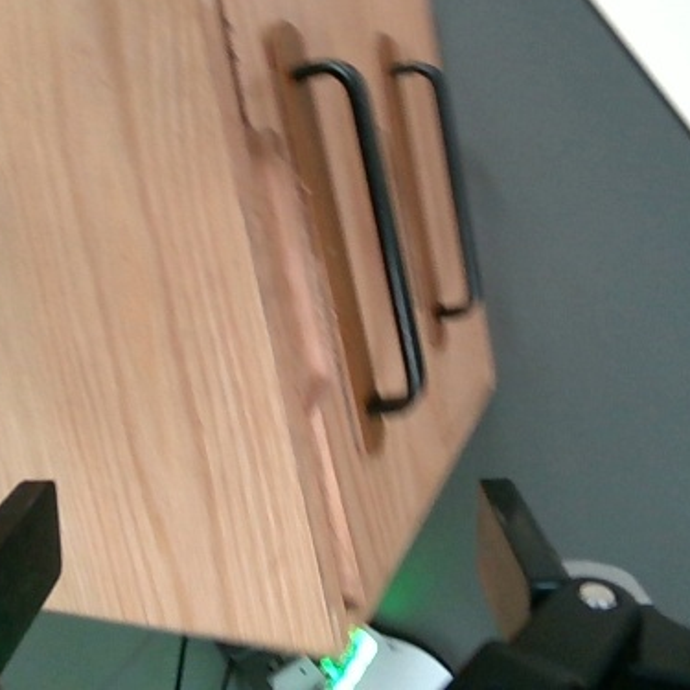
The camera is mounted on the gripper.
To center the handle at (335, 69) on the gripper's axis, what sideways and vertical motion is required? Use cm. Answer in a sentence. Aligning the claw with the handle at (335, 69) in the tool frame takes 2.2cm to the right and 11.1cm up.
What forward distance along the approach axis separates the fingertips from the handle at (335, 69)? Use cm. Answer in a sentence. Moving straight along its axis, the tool tip reaches the level of the handle at (335, 69) after 16.9cm.
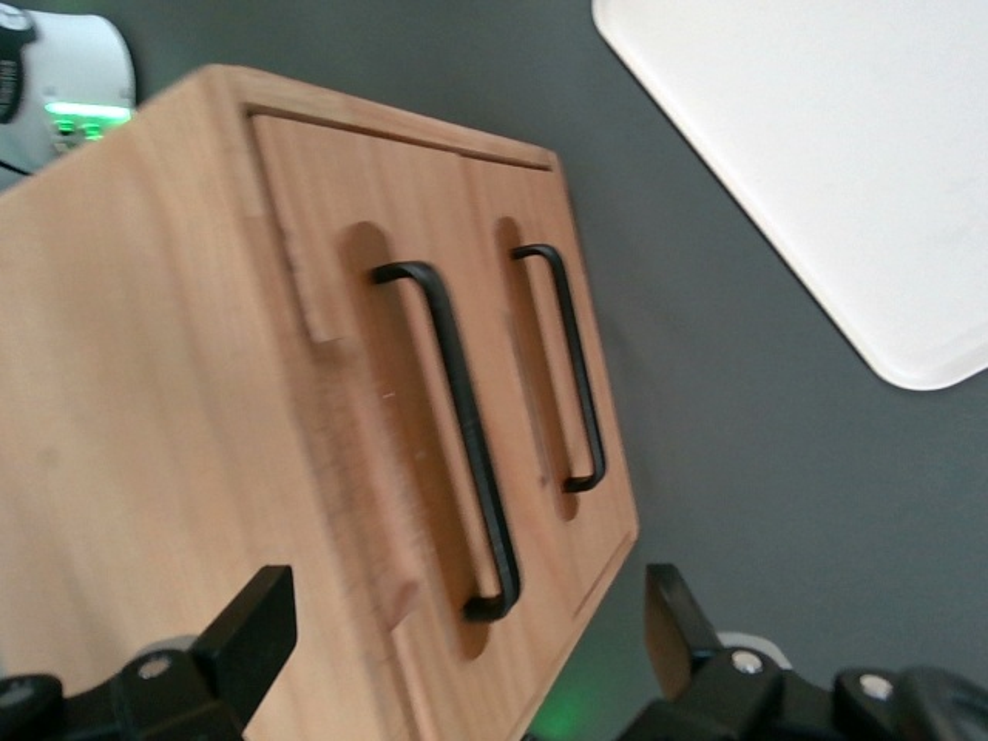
To center the handle at (482, 609) on the gripper's axis, what sideways and vertical motion is required? Use cm. Answer in a sentence. Aligning the claw with the handle at (482, 609) in the tool frame takes 0.0cm to the right and 7.2cm down.
What forward distance along the approach axis separates the fingertips from the handle at (482, 609)? Use cm. Answer in a sentence. Moving straight along its axis, the tool tip reaches the level of the handle at (482, 609) after 11.2cm.
